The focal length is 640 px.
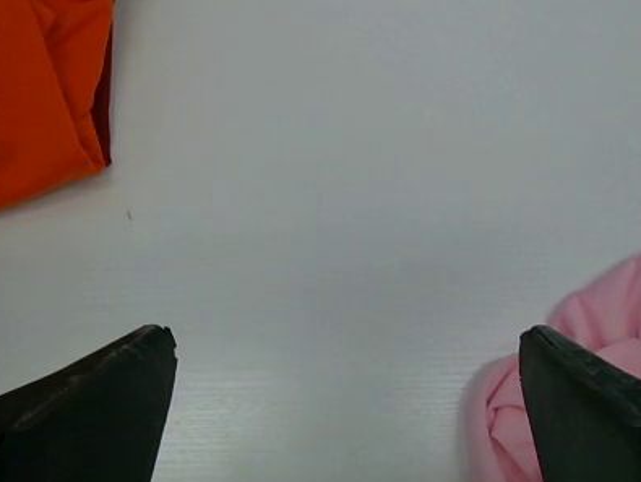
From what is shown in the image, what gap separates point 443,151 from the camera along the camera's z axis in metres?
0.437

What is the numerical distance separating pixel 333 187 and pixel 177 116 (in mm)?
114

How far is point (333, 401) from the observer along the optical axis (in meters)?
0.377

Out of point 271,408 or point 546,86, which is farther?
point 546,86

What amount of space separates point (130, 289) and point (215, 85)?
0.493ft

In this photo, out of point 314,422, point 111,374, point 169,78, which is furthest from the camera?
point 169,78

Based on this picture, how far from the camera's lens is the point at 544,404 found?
126 millimetres

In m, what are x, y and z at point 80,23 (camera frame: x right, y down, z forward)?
(-0.147, -0.134, 0.408)

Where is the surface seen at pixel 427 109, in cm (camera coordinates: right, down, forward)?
(7.6, -9.2, 44.7)

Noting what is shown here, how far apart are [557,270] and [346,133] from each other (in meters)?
0.170

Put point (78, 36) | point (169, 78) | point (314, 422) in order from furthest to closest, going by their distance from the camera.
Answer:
point (169, 78)
point (78, 36)
point (314, 422)

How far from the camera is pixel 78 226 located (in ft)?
1.321

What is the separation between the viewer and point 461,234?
41.7cm

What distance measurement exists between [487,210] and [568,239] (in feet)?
0.195

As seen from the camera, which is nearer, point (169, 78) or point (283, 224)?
point (283, 224)

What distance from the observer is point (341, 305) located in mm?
396

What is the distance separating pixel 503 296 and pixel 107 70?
0.969 feet

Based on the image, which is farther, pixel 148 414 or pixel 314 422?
pixel 314 422

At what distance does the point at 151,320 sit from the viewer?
1.268ft

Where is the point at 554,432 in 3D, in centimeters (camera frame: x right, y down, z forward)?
(4.5, 3.7, 11.8)

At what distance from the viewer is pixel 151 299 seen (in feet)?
1.282

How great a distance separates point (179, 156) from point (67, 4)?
0.112m

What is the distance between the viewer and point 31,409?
96mm
